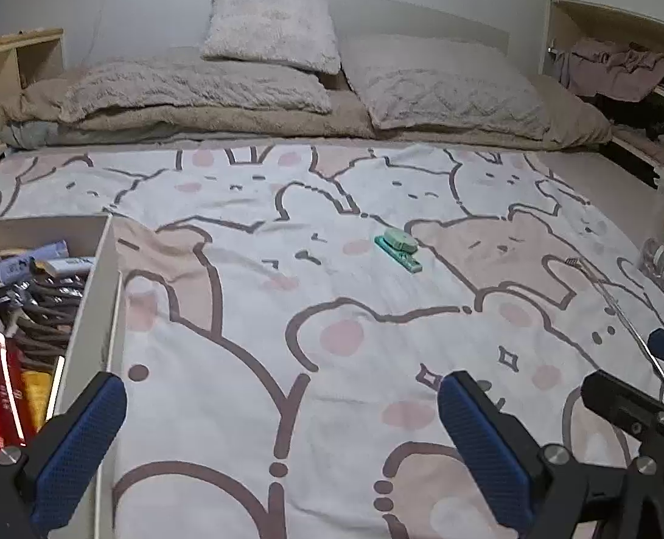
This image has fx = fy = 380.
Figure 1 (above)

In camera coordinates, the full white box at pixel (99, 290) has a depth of twenty-four centimetres.
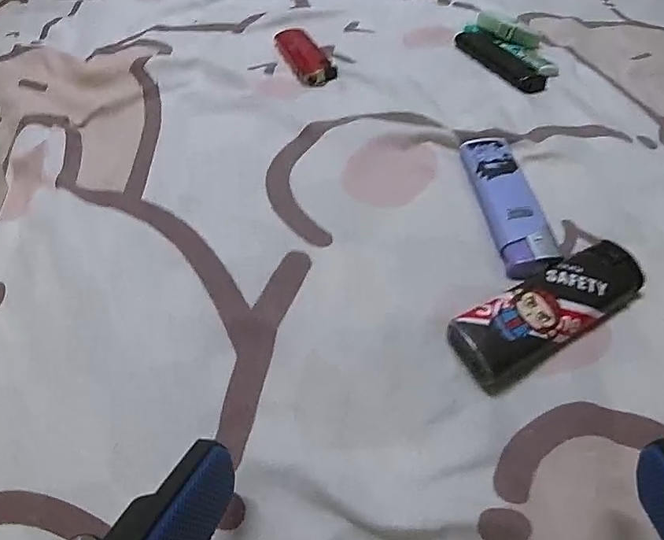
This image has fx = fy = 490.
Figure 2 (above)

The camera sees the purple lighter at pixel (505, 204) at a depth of eighteen centimetres.
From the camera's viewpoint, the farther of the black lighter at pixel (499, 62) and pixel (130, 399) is the black lighter at pixel (499, 62).
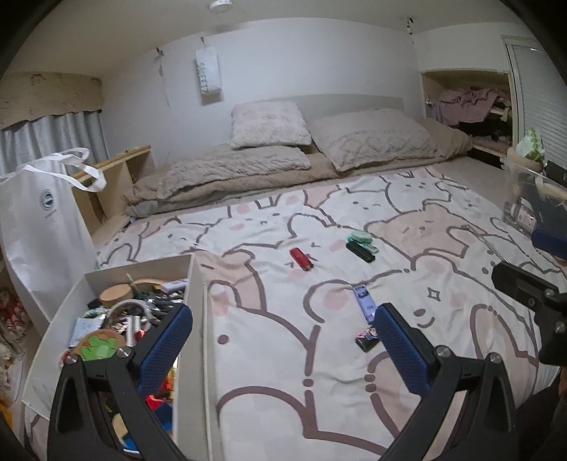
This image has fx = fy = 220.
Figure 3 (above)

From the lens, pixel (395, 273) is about thirty-seven centimetres away.
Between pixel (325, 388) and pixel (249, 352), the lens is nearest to pixel (325, 388).
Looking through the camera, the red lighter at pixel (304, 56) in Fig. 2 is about twenty-nine centimetres away.
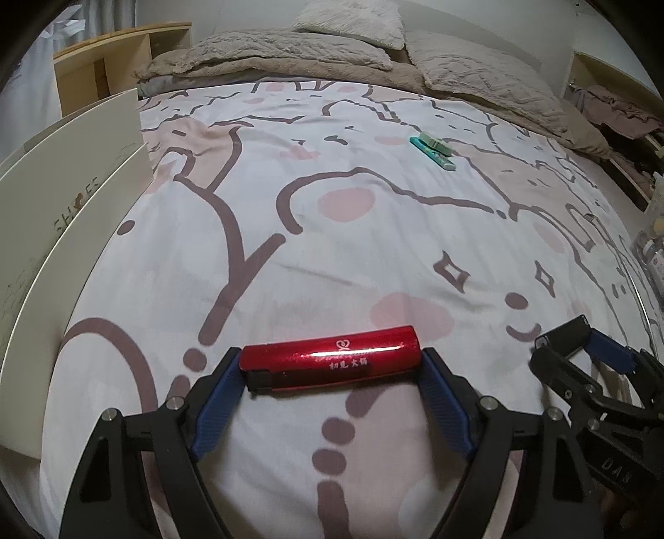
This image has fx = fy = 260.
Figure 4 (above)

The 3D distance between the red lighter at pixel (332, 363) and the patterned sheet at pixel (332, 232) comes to nine centimetres.
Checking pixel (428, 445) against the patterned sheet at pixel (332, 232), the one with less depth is pixel (428, 445).
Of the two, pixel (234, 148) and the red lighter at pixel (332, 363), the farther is pixel (234, 148).
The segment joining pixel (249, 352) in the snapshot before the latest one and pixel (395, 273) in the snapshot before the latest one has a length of thirty centimetres.
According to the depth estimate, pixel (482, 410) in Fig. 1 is nine centimetres from the camera.
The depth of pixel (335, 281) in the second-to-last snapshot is thirty-nine centimetres.
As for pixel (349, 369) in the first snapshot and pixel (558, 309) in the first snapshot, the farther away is pixel (558, 309) in the first snapshot.
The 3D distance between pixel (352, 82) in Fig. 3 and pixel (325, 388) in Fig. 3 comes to one hundred fifty-one centimetres.
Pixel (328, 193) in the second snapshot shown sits twenty-one centimetres from the camera.
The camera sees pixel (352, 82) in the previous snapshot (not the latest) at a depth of one hundred five centimetres.
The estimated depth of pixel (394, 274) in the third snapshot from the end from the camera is seventeen centimetres.
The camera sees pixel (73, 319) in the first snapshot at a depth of twenty-two centimetres.
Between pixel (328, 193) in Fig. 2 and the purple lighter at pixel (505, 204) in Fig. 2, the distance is seven centimetres.
